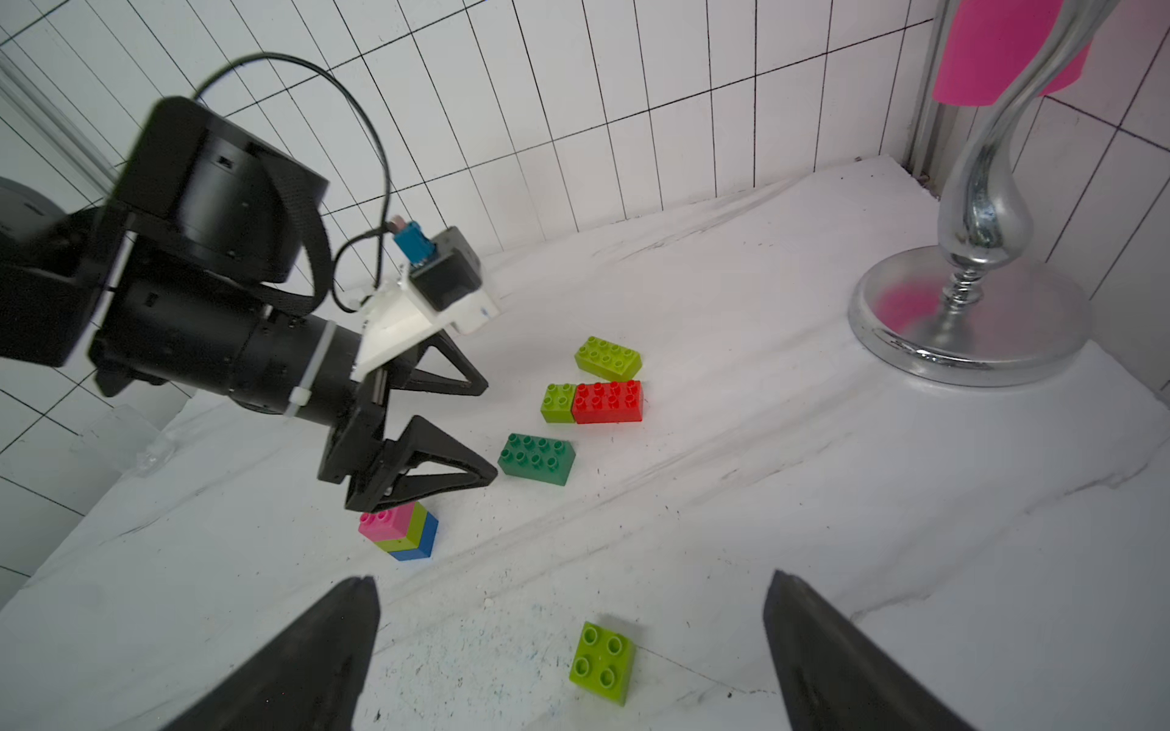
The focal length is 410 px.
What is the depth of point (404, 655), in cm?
30.6
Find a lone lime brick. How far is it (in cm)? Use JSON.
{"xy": [602, 661], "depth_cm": 25.1}
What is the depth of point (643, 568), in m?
0.30
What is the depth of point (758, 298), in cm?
44.4
